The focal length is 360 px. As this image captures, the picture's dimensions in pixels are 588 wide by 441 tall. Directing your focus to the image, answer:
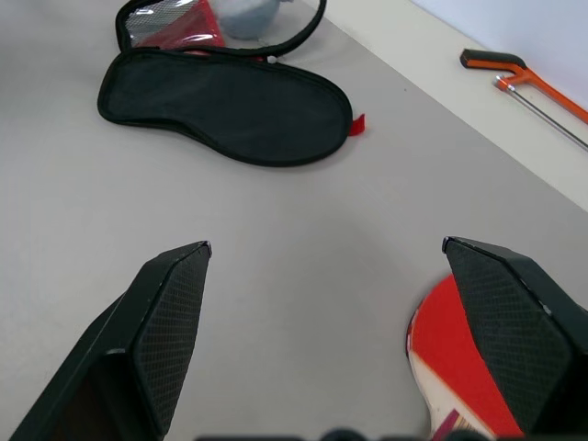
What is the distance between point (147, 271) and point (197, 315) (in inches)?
0.96

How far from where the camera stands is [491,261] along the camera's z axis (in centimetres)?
8.1

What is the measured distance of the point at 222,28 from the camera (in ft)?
1.46

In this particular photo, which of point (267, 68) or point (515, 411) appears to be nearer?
point (515, 411)

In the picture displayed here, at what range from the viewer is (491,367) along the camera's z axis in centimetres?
8.2

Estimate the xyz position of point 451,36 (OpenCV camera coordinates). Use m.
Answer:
(0.265, -0.300, 0.586)

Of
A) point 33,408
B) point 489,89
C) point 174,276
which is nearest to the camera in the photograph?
point 33,408

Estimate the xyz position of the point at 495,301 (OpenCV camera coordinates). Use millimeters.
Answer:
(46, 18, 79)

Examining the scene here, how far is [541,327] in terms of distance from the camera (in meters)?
0.07

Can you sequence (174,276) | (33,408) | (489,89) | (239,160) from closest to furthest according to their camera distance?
(33,408) < (174,276) < (239,160) < (489,89)

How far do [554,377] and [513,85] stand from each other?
554 millimetres

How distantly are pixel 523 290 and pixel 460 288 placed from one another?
0.096 ft

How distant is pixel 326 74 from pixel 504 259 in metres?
0.41

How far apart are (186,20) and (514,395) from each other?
485mm

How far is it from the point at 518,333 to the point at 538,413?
0.047 ft

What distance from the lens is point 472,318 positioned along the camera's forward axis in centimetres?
9.1

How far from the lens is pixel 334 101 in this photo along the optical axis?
398 millimetres

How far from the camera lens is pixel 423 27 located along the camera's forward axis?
0.59 metres

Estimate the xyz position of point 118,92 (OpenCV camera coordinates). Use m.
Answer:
(-0.174, -0.129, 0.365)

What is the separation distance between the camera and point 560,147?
45.0cm

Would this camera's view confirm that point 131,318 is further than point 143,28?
No

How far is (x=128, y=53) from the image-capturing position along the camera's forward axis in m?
0.39
